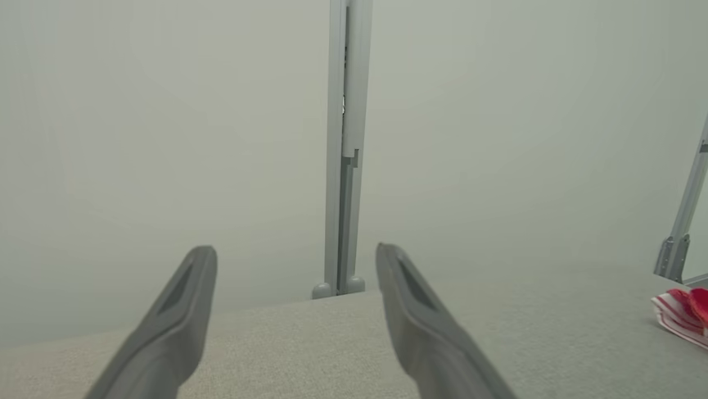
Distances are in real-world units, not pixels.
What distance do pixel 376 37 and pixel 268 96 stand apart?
21.6 centimetres

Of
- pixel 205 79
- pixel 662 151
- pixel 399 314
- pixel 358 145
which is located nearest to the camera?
pixel 399 314

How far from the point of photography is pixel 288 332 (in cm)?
40.0

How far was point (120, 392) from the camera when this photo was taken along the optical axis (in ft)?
0.18

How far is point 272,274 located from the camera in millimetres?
737

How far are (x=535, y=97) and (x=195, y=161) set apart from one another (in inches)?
27.18

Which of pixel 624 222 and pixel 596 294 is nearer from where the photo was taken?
pixel 596 294

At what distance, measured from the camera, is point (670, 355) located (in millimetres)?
392

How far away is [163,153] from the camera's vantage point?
0.60 m

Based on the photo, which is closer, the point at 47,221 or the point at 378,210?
the point at 47,221

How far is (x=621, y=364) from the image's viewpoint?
37.3cm

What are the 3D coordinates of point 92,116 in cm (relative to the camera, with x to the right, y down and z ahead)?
(-38.0, -12.3, 55.0)

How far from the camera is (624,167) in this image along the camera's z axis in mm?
1045

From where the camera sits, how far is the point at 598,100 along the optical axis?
0.96 m

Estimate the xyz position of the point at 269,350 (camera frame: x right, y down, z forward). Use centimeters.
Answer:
(-7.9, 14.2, 36.2)

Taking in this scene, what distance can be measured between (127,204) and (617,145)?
1064 mm

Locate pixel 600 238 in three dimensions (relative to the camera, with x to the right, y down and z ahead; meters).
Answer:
(0.619, 0.100, 1.082)

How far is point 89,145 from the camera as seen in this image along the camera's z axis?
21.90 inches

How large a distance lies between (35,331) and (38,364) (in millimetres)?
335

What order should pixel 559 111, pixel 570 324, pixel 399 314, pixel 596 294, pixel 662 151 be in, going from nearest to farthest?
1. pixel 399 314
2. pixel 570 324
3. pixel 596 294
4. pixel 559 111
5. pixel 662 151

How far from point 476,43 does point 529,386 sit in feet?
2.12

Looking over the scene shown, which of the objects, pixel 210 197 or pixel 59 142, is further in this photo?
pixel 210 197

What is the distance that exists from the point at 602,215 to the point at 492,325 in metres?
0.80
